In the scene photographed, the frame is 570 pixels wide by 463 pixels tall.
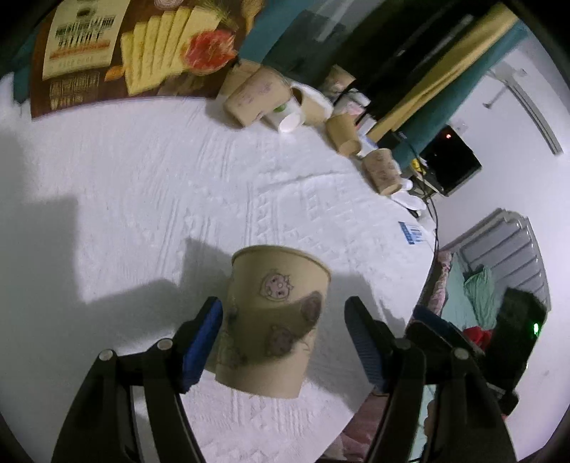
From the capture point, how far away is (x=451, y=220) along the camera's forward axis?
5.266ft

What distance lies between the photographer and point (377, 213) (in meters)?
0.378

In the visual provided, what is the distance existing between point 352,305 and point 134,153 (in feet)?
0.811

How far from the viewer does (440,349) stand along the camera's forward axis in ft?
0.416

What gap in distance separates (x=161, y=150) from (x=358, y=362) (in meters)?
0.318

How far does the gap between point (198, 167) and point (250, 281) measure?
0.162m

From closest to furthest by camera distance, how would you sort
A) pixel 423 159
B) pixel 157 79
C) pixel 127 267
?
1. pixel 127 267
2. pixel 157 79
3. pixel 423 159

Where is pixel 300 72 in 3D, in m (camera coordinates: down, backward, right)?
(-0.967, -0.959, 0.106)

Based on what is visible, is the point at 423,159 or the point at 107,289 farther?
the point at 423,159

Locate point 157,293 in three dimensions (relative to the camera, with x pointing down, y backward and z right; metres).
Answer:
(0.037, -0.139, -0.091)

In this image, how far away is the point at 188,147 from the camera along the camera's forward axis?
0.746 feet

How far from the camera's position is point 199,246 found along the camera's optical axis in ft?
0.581

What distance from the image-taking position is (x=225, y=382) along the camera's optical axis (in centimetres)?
10.2

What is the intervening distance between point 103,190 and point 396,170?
0.486 meters

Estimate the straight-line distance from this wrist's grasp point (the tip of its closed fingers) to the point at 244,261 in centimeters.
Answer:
3.3

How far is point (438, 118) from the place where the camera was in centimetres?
72.6

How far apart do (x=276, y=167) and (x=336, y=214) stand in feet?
0.350

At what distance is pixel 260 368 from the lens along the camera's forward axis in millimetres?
102

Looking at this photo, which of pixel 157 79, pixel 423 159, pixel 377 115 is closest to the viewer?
pixel 157 79

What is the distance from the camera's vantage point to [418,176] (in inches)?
39.61

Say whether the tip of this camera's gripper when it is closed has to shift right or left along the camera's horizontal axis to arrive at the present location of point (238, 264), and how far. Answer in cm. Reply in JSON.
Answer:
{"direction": "left", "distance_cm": 2.7}

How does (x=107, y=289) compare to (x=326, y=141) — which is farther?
(x=326, y=141)

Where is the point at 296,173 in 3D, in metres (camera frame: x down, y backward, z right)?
(-0.101, -0.307, 0.022)

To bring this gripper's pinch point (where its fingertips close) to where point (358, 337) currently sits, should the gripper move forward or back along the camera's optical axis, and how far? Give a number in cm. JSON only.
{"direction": "back", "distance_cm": 3.5}

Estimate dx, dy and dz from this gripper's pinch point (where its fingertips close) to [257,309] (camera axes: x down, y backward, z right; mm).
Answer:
(1, 15, -13)

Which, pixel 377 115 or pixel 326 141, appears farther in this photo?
pixel 377 115

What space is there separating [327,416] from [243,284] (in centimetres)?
15.0
